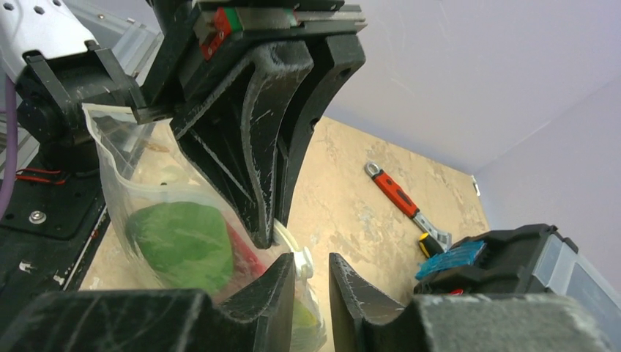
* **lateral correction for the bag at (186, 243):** left
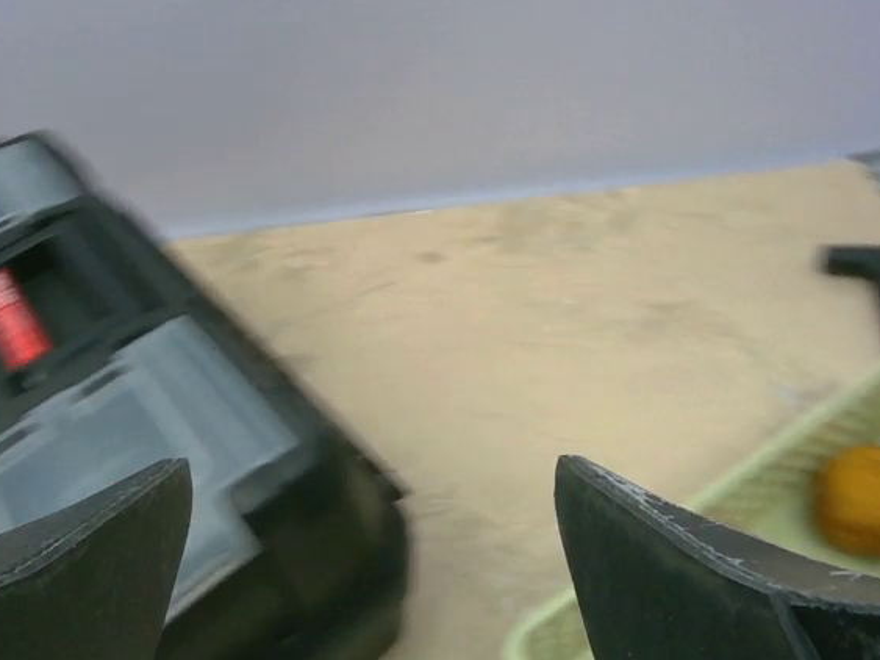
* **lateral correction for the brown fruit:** right
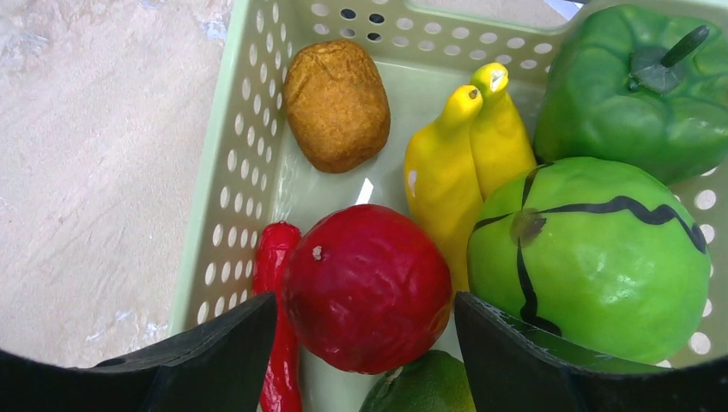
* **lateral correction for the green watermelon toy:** right
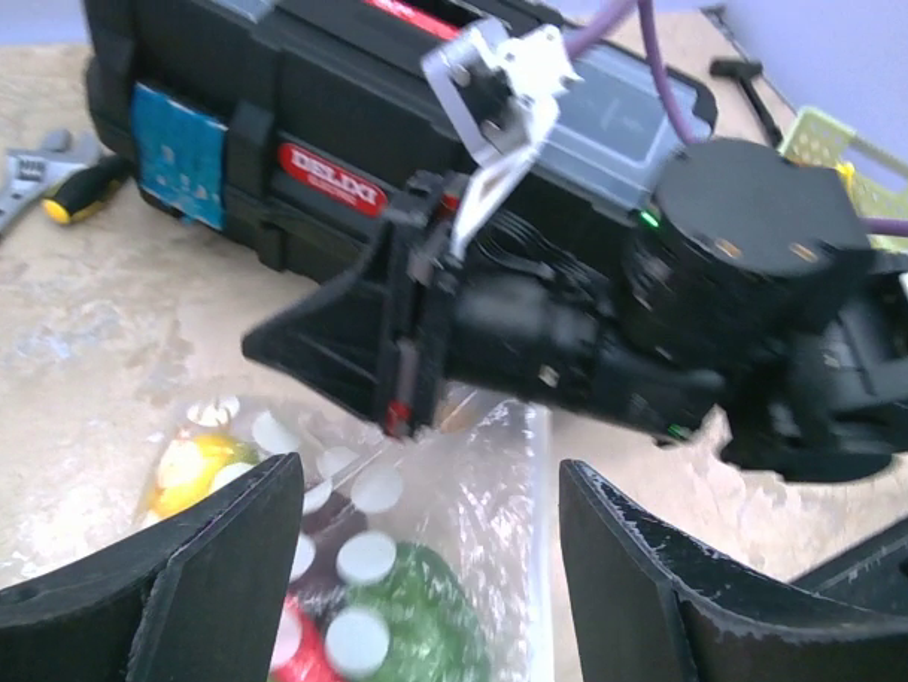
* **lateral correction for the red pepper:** left
